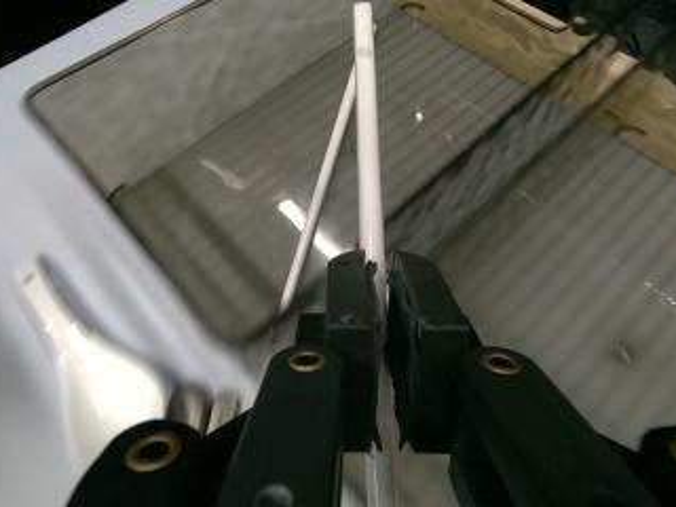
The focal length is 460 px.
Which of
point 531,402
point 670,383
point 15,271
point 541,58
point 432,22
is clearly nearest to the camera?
point 531,402

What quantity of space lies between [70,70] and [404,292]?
0.196 metres

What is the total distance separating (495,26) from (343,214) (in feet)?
0.543

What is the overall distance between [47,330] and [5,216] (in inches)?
3.30

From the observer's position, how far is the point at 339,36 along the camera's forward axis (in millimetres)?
307

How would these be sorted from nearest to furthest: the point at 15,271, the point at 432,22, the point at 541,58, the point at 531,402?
the point at 531,402 → the point at 15,271 → the point at 541,58 → the point at 432,22

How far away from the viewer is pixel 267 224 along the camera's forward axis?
249 millimetres

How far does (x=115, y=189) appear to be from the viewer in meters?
0.259

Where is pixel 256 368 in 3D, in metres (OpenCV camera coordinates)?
(-0.038, 0.054, 0.214)

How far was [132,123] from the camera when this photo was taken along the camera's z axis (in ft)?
0.788

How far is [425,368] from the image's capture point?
7.2 centimetres

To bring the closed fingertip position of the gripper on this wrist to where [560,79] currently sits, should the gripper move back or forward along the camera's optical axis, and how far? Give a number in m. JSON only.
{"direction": "forward", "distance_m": 0.083}

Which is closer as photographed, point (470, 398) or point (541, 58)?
point (470, 398)

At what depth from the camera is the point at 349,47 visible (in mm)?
310

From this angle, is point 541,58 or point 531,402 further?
point 541,58

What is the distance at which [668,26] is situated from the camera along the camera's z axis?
0.727 feet

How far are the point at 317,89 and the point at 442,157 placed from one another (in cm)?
9.3

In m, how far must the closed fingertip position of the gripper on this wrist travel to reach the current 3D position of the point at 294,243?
0.134

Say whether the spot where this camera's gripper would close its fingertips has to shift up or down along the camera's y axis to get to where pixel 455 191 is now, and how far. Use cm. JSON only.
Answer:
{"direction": "up", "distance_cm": 3.3}

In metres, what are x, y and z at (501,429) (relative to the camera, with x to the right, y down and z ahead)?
(0.020, 0.021, 0.055)

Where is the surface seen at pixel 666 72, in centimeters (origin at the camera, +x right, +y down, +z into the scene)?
(17.0, -9.4, 23.8)

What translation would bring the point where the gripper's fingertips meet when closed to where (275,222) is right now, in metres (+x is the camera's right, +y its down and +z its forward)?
(-0.041, -0.023, 0.137)

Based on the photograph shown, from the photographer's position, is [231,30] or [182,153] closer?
[231,30]

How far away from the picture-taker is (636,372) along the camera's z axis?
0.205 m

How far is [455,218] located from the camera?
0.229 meters

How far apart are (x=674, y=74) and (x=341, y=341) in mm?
261

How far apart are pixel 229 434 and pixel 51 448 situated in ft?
0.620
